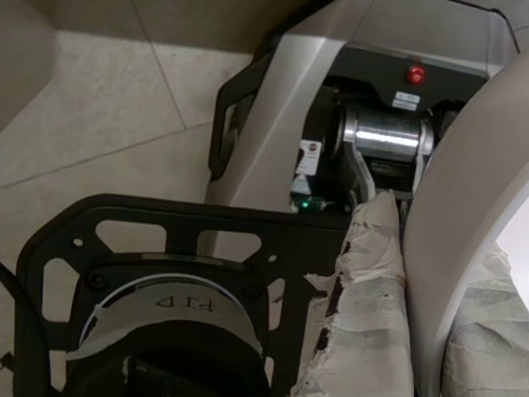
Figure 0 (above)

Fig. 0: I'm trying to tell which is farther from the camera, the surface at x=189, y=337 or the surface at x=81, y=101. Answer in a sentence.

The more distant is the surface at x=81, y=101.

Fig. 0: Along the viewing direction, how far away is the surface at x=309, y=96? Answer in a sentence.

That's 89.9 centimetres.

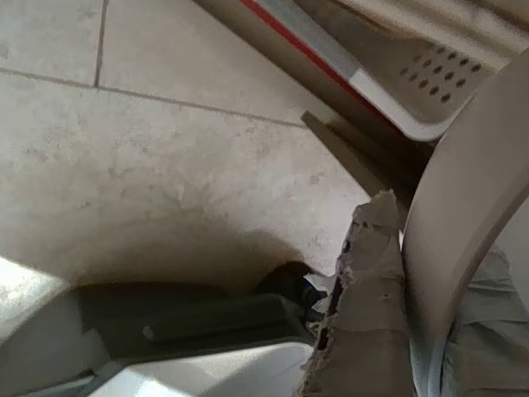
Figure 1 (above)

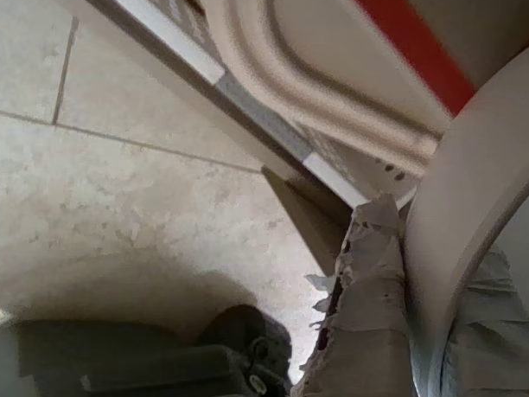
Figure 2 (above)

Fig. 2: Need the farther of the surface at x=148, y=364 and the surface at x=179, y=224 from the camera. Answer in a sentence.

The surface at x=179, y=224 is the more distant one.

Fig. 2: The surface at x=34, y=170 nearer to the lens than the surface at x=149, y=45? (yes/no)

No.

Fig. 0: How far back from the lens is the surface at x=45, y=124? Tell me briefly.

Around 114.7 centimetres.

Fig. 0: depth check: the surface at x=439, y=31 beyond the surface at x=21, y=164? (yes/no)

No.

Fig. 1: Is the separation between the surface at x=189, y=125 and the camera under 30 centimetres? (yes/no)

No.

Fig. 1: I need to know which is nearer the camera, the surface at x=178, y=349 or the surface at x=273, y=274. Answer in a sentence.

That would be the surface at x=178, y=349.

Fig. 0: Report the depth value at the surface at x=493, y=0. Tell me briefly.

108.9 centimetres, roughly.

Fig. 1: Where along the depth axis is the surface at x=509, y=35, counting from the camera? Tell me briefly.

About 25.0 centimetres.

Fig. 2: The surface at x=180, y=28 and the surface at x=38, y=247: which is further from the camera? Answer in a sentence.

The surface at x=38, y=247 is the farther one.

